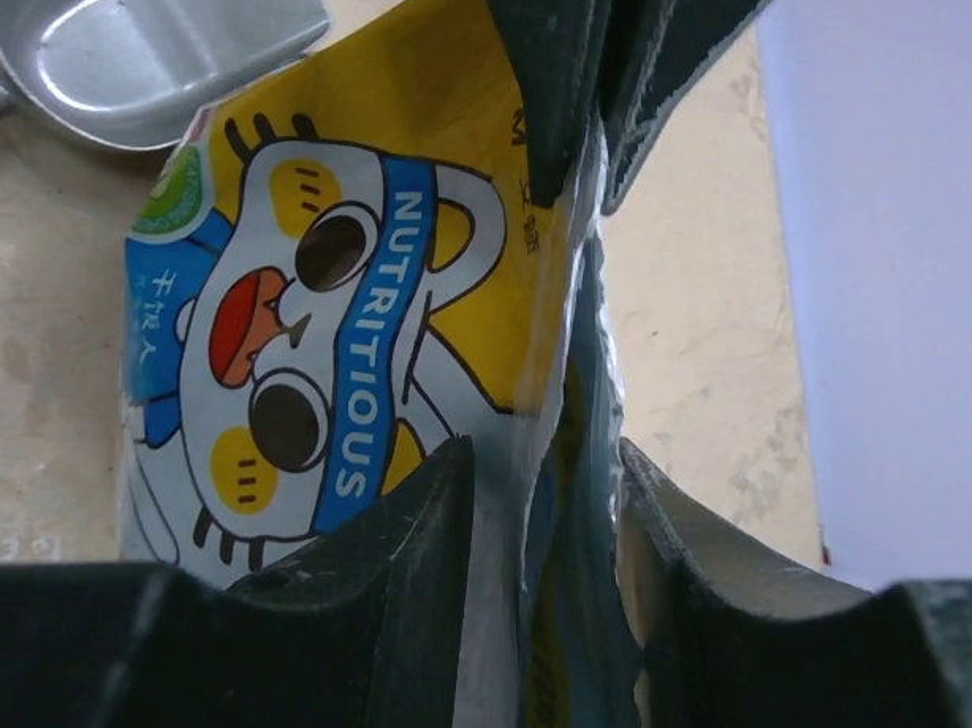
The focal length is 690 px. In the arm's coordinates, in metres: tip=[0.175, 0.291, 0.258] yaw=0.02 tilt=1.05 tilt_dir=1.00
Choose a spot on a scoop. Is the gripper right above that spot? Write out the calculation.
Scoop: at (124, 48)
Spot straight below the gripper: (173, 416)
Gap right in the picture ≈ -0.025 m
Gap up in the picture ≈ 0.163 m
Picture right, in the arm's axes = (cos(yaw), sin(yaw)) = (cos(0.02), sin(0.02)) = (1.000, 0.020)
Picture up, in the arm's axes = (-sin(yaw), cos(yaw)) = (-0.020, 1.000)
Move = gap right * picture right + gap up * picture up = -0.025 * (1.000, 0.020) + 0.163 * (-0.020, 1.000) = (-0.028, 0.163) m
New position = tip + move = (0.175, 0.291) + (-0.028, 0.163) = (0.147, 0.454) m
Length of the move = sqrt((-0.028)^2 + 0.163^2) = 0.165 m
Lined up (within 0.02 m)? 0.165 >= 0.02, so no
